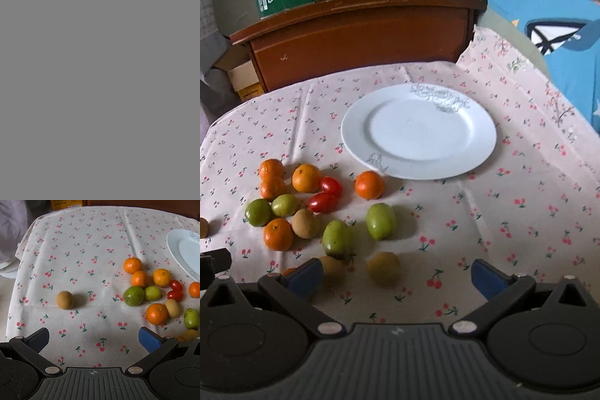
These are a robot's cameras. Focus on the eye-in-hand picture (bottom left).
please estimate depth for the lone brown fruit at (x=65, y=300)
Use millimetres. 193 millimetres
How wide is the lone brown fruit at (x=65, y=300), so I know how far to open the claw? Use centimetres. 2.6 centimetres
